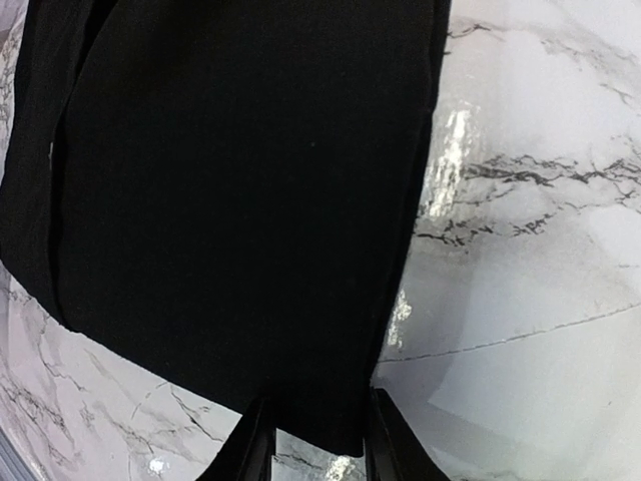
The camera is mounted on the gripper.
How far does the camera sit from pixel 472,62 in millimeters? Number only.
89
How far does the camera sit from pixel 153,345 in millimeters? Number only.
121
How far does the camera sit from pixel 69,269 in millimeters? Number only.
144
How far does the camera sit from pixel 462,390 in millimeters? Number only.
87
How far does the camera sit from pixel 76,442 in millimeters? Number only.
153
